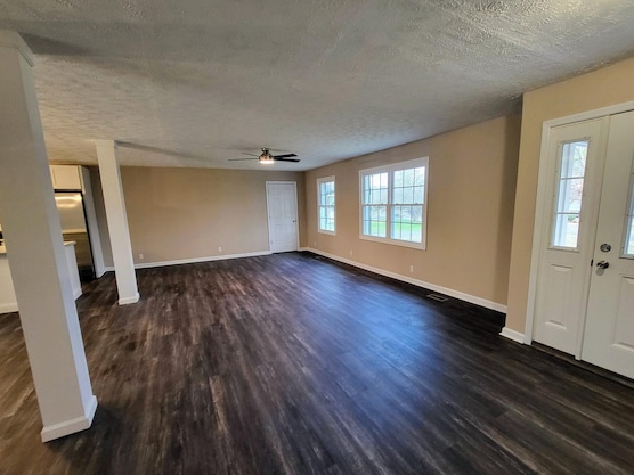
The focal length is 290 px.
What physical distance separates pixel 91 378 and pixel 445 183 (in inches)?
183

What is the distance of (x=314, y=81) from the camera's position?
7.72 feet

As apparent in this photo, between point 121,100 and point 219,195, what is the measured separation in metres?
4.83

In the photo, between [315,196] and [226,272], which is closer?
[226,272]

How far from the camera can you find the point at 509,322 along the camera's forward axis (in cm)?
293

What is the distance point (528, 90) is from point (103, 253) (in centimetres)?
800

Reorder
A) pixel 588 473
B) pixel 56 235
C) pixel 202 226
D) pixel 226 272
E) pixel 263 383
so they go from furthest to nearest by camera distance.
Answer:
pixel 202 226
pixel 226 272
pixel 263 383
pixel 56 235
pixel 588 473

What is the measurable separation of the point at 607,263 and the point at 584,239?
243mm

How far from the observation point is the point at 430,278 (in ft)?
14.9

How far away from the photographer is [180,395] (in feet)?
7.29

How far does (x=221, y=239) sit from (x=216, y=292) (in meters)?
2.99

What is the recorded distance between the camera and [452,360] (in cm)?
253

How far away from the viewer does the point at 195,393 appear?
2.25 meters

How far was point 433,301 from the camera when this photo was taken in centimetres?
400

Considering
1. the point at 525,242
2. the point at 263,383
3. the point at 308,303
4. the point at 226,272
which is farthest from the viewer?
the point at 226,272

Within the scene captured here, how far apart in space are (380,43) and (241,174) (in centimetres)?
630

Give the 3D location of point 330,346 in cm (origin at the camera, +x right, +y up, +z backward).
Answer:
(14, -112, -287)

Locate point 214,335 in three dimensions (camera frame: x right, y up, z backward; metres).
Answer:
(-1.15, -1.12, -3.25)

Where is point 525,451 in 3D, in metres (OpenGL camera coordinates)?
(1.21, -1.25, -1.58)

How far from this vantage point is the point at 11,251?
1690 mm

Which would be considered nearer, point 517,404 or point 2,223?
point 2,223

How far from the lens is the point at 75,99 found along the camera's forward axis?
2.66 metres

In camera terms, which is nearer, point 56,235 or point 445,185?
point 56,235
